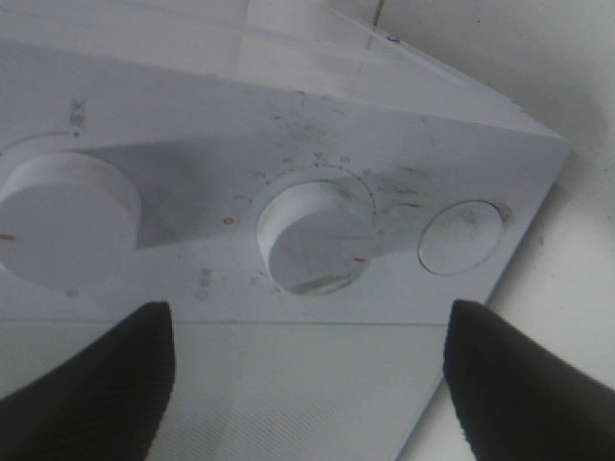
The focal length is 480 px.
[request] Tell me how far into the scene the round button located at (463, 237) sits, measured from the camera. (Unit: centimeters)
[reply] Estimated at 18.7 centimeters.
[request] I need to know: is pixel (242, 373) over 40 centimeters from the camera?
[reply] no
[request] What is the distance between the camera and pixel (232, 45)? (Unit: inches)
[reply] That's 6.7 inches.
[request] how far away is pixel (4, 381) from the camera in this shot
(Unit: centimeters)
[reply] Its depth is about 17.2 centimeters.
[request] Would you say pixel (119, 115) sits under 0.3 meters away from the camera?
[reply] yes
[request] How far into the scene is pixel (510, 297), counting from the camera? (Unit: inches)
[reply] 8.8 inches from the camera.
